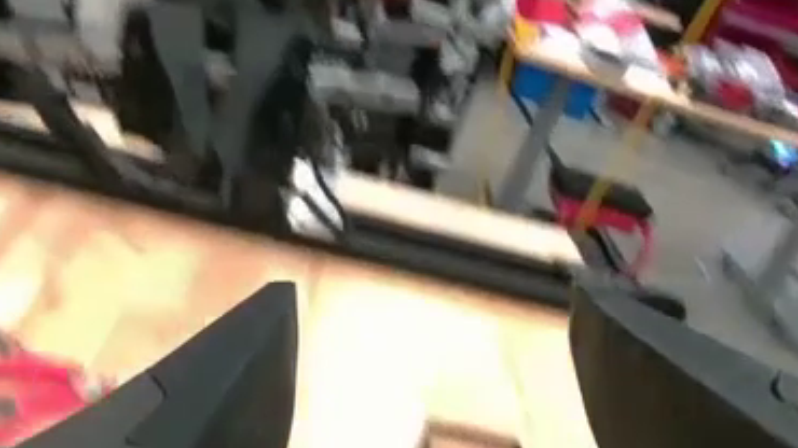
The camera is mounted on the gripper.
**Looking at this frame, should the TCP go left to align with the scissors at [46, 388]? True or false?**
true

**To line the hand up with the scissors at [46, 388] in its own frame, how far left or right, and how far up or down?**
left 20 centimeters, down 21 centimeters

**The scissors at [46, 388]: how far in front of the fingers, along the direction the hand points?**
26 centimeters

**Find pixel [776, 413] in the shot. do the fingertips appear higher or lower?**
higher

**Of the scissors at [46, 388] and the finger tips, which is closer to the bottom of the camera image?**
the scissors at [46, 388]

